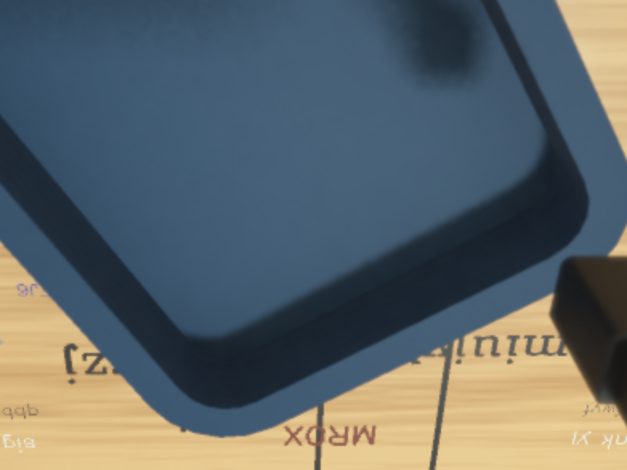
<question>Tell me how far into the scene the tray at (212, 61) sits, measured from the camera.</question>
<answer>14.4 centimeters</answer>
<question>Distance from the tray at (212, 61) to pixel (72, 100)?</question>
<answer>2.7 centimeters</answer>
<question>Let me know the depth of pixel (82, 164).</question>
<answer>15.2 centimeters</answer>
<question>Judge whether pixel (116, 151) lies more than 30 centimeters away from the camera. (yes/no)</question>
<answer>No</answer>
